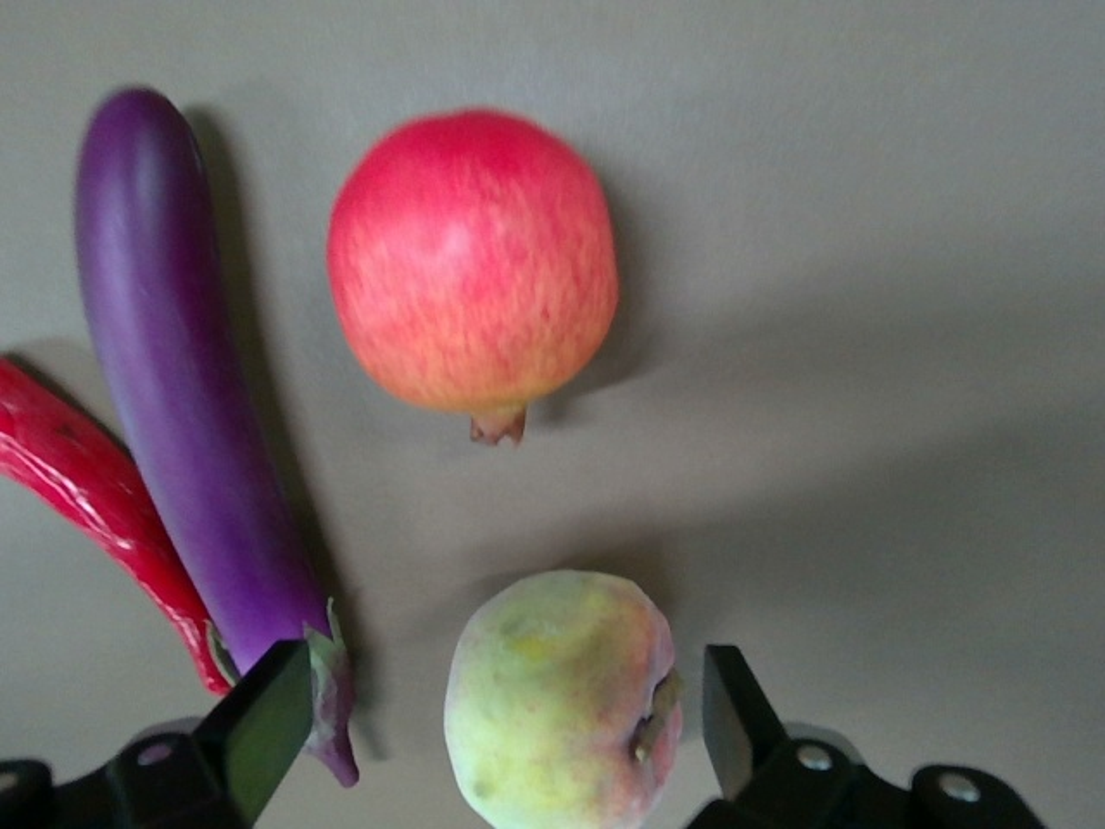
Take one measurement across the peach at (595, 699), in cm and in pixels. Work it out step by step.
Real size ~ 7.0 cm
Opposite edges: (446, 699), (681, 699)
Apparent size = 681 - 446 = 235 px
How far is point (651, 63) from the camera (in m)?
0.199
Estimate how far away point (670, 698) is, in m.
0.200
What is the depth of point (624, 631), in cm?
18.7
